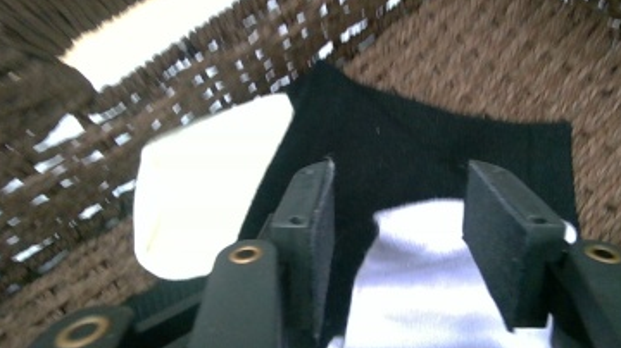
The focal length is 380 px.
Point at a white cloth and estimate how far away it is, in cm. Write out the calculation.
Location: (204, 164)
Opposite edges: (154, 272), (228, 110)
Size in pixels = sqrt((228 - 154)^2 + (272 - 110)^2) = 178 px
True size ≈ 8.0 cm
Distance = focal length * true size / size in pixels = 380 * 8.0 / 178 = 17.1 cm
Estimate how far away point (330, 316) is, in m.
0.14
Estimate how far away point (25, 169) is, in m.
0.15
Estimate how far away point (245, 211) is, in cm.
16.7
